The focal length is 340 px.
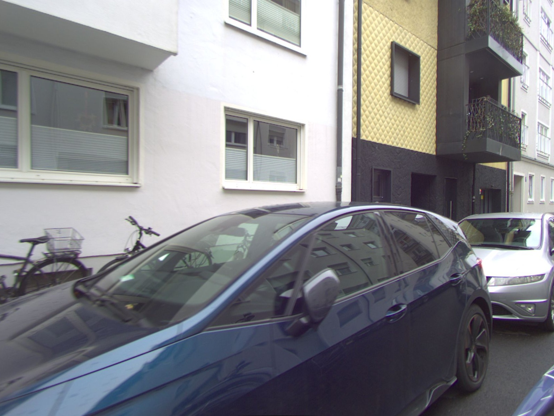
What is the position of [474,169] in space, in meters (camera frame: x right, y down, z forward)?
(7.39, -1.39, 12.82)

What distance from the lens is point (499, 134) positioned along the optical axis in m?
10.4

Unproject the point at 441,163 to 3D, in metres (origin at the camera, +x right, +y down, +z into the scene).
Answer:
(5.37, -1.40, 11.14)

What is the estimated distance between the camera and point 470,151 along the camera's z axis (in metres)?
10.6

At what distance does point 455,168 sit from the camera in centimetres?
1178

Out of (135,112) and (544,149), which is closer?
(135,112)

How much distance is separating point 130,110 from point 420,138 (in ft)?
27.2

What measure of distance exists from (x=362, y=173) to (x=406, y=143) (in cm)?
231

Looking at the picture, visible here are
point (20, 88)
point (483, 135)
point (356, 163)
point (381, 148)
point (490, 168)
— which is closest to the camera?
point (20, 88)

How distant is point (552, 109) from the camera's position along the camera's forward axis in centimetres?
2025

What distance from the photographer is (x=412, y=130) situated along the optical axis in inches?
390

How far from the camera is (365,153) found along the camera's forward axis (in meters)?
8.42

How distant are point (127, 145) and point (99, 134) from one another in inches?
14.9

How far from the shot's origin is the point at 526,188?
17361mm

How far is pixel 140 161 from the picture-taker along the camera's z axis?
4.97 metres

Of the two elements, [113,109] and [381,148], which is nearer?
[113,109]

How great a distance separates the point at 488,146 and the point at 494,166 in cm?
522

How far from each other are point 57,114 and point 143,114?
3559mm

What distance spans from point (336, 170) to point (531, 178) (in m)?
15.6

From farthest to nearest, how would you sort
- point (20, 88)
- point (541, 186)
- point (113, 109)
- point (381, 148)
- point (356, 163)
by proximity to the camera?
1. point (541, 186)
2. point (381, 148)
3. point (356, 163)
4. point (113, 109)
5. point (20, 88)

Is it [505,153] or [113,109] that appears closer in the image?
[113,109]

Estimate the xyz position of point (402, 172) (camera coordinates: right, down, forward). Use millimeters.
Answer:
(3491, -950, 9552)

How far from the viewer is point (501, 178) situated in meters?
14.9
